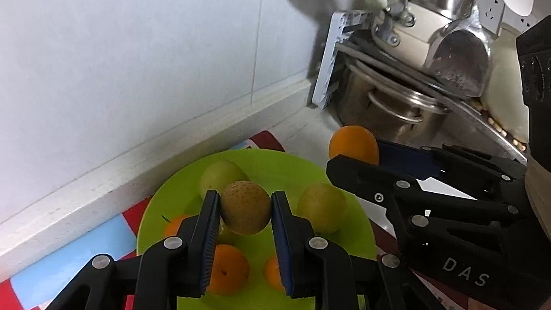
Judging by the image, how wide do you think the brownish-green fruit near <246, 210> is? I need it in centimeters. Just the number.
2
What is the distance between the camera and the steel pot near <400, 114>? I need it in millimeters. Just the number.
271
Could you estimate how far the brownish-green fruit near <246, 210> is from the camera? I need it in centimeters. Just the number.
10
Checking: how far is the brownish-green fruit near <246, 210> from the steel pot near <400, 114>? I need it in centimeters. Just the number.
27
